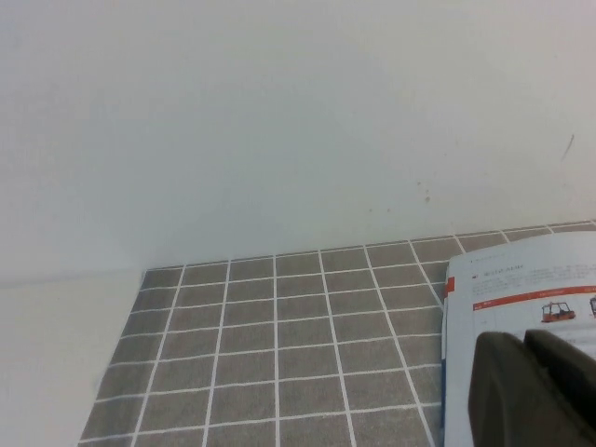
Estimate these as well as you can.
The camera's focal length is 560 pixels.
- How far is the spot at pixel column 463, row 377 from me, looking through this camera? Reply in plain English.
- From the look of it, the spot at pixel column 463, row 377 is 429 mm from the camera.
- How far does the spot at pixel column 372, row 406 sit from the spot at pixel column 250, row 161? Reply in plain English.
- Measured in 3D, the distance from the spot at pixel column 250, row 161 to the spot at pixel column 372, row 406 is 283 mm.
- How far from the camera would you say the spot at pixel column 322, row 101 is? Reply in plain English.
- From the look of it, the spot at pixel column 322, row 101 is 555 mm from the camera.
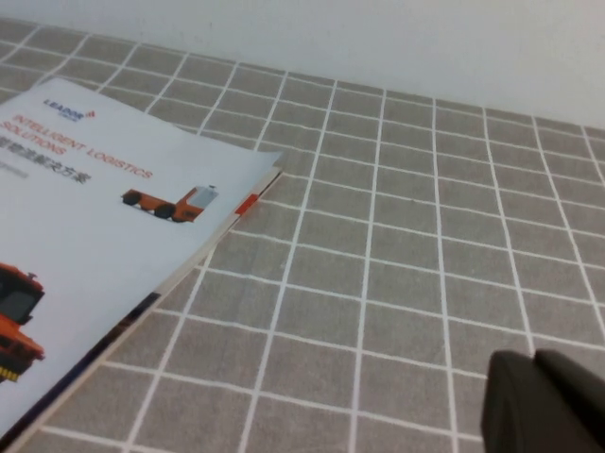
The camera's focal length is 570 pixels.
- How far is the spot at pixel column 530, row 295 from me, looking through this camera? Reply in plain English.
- From the look of it, the spot at pixel column 530, row 295 is 370 mm from the camera.
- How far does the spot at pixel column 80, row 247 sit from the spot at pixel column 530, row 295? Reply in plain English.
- Measured in 3D, the distance from the spot at pixel column 530, row 295 to the spot at pixel column 80, row 247 is 280 mm.
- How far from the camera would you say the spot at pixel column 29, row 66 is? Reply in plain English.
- From the look of it, the spot at pixel column 29, row 66 is 495 mm from the camera.
